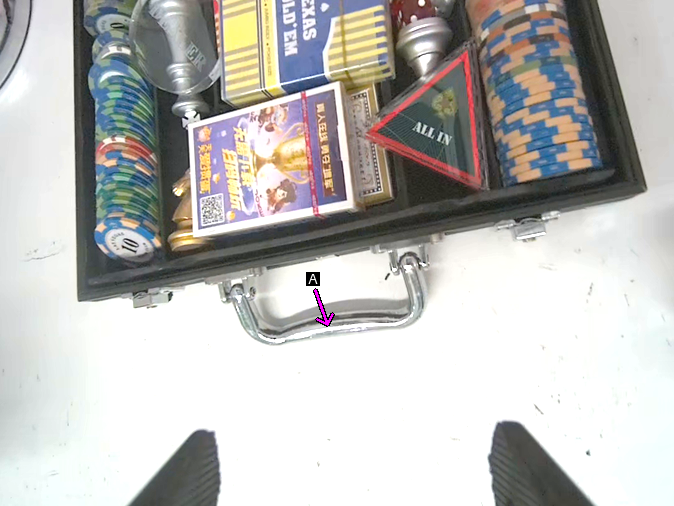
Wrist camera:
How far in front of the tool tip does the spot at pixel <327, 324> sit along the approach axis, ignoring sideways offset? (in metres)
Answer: 0.105
